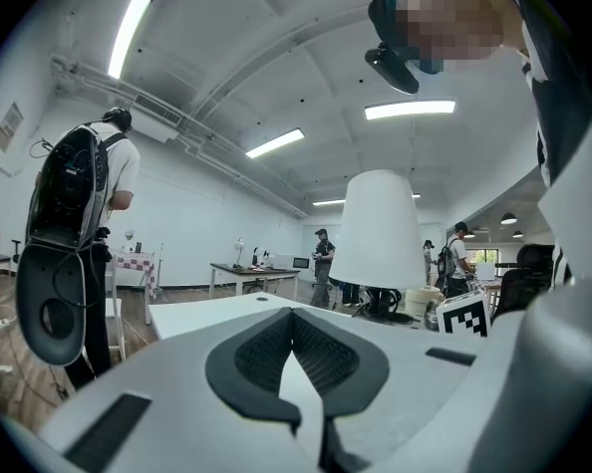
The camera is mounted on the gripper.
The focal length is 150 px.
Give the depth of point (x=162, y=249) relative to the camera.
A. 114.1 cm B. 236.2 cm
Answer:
B.
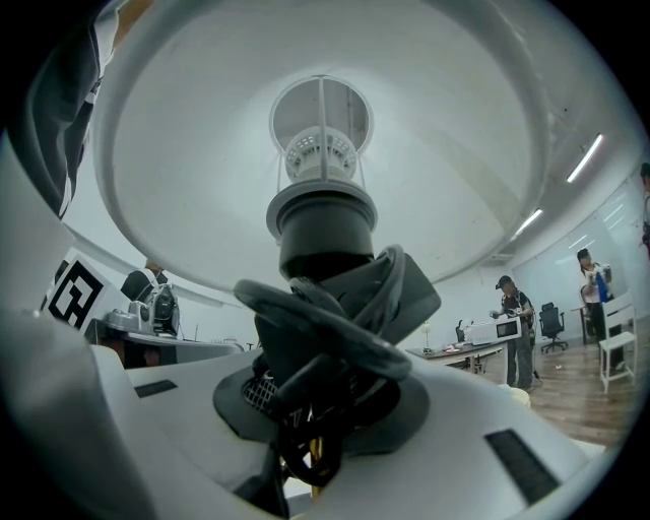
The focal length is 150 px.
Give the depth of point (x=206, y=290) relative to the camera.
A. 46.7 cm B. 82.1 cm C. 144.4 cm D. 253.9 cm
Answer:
D.
